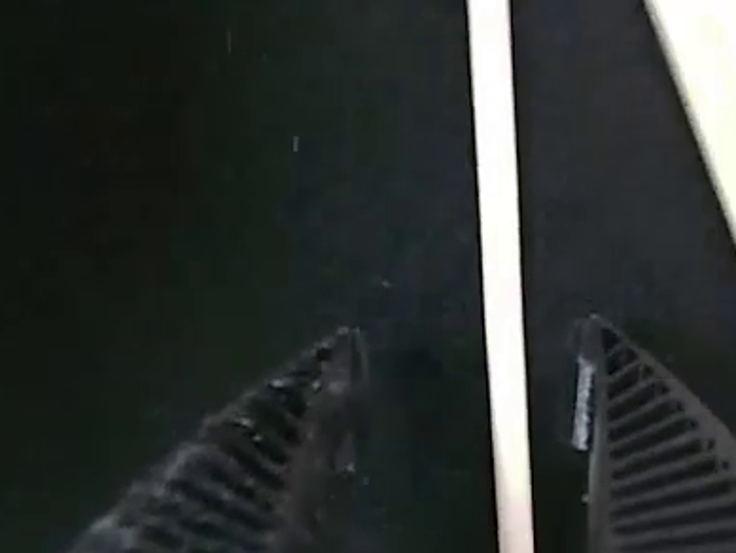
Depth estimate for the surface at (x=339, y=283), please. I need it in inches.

The camera is 5.4 inches from the surface at (x=339, y=283).

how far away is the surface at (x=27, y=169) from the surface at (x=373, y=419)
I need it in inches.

Approximately 2.6 inches.

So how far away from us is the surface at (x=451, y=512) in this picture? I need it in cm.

Somewhere near 14.1 centimetres.

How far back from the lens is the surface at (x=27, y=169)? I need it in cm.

Depth: 13.5 centimetres.

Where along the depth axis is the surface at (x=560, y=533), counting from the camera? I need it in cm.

It's 14.1 centimetres away.

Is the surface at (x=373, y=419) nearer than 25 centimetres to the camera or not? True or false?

True.

